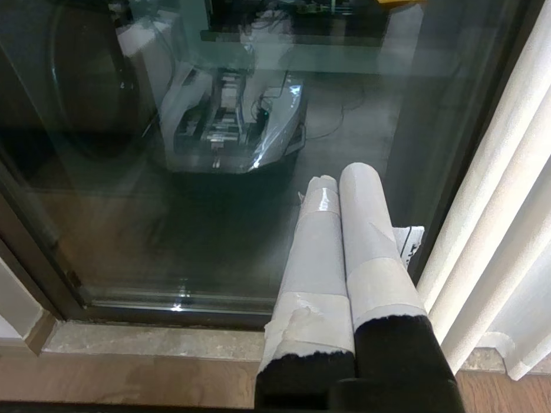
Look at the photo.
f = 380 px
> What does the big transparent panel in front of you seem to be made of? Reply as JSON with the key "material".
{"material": "glass"}
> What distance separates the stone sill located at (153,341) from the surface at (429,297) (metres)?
About 0.757 m.
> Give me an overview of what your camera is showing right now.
My two gripper fingers, wrapped in white material, point toward a dark-framed glass panel. Reflections of equipment and cables show in the glass, and a pale curtain hangs on the right. Below the glass are a strip of speckled stone and a brown wood-look floor.
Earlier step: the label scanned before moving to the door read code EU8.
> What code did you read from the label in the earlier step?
The label's code was EU8.
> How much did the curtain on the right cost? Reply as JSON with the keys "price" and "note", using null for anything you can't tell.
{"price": null, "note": "The price of the curtain can't be told from the photo."}
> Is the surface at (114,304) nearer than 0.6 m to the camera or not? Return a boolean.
False
